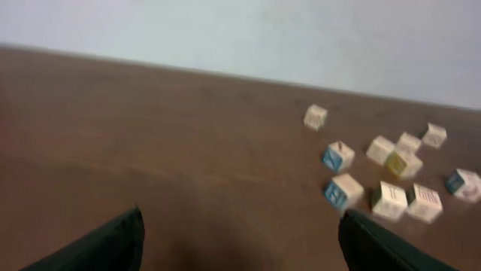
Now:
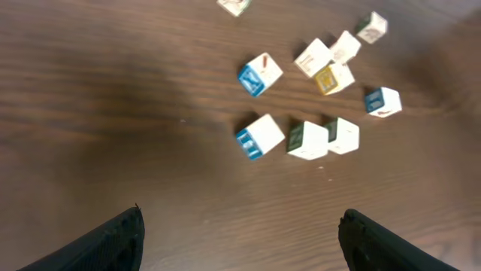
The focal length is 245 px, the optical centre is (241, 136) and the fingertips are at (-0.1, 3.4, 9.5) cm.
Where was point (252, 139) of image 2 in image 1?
[336, 186]
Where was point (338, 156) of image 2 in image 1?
[427, 225]
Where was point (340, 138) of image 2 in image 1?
[419, 198]
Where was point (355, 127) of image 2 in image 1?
[434, 192]
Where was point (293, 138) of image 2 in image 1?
[374, 197]
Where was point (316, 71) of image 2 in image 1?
[385, 157]
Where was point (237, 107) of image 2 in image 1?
[323, 176]
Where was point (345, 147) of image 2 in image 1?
[428, 210]
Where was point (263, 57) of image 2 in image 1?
[338, 143]
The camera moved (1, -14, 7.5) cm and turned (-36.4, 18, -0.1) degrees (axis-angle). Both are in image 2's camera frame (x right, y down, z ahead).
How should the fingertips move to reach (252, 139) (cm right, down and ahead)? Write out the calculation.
In image 1: (336, 186)
Lens distortion: small
Without the rotation = (336, 186) rotated by (36.4, -18, 0.1) degrees = (256, 23)
Parallax in y = 23 - 139 = -116 px
Pixels from centre = 23 - 136 = -113 px
Depth = (focal length × move down - pixels from centre × move ahead) / parallax = (245 × (-14) - (-113) × 7.5) / (-116) = (-3430 - (-847.5)) / (-116) = -2582.5 / (-116) = 22.3 cm
Right of the camera = (x - centre x) × depth / focal length = (252 - 241) × 22.3 / 245 = 1.0 cm
Down from the camera = (y - centre y) × depth / focal length = (139 - 136) × 22.3 / 245 = 0.3 cm
Offset = (right, down, depth) - fingertips = (1.0, 0.3, 22.3) - (-0.1, 3.4, 9.5) = (1.1, -3.1, 12.8) cm
Between the fingers? no
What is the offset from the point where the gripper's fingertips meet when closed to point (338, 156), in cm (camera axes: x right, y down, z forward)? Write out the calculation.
In image 1: (427, 225)
Lens distortion: small
Without the rotation = (427, 225) rotated by (36.4, -18, 0.1) degrees = (323, 61)
Parallax in y = 61 - 156 = -95 px
Pixels from centre = 61 - 136 = -75 px
Depth = (focal length × move down - pixels from centre × move ahead) / parallax = (245 × (-14) - (-75) × 7.5) / (-95) = (-3430 - (-562.5)) / (-95) = -2867.5 / (-95) = 30.2 cm
Right of the camera = (x - centre x) × depth / focal length = (338 - 241) × 30.2 / 245 = 12.0 cm
Down from the camera = (y - centre y) × depth / focal length = (156 - 136) × 30.2 / 245 = 2.5 cm
Offset = (right, down, depth) - fingertips = (12.0, 2.5, 30.2) - (-0.1, 3.4, 9.5) = (12.1, -0.9, 20.7) cm
Between the fingers? no
